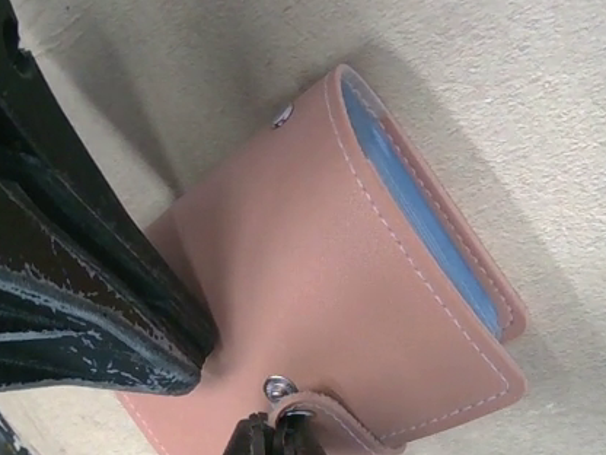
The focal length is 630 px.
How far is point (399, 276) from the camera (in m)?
0.125
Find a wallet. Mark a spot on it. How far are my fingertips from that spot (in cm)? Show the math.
Where the fingertips would meet: at (276, 443), depth: about 14.6 cm
Wallet: at (319, 244), depth: about 13.0 cm
Forward = object depth - fingertip depth = 13.0 - 14.6 = -1.6 cm
Right of the fingertips: about 0.9 cm
Down from the fingertips: about -4.5 cm
Distance = sqrt(forward^2 + right^2 + down^2) = sqrt((-1.6)^2 + 0.9^2 + (-4.5)^2) = 4.9 cm
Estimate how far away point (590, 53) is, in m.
0.118
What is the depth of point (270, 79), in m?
0.148
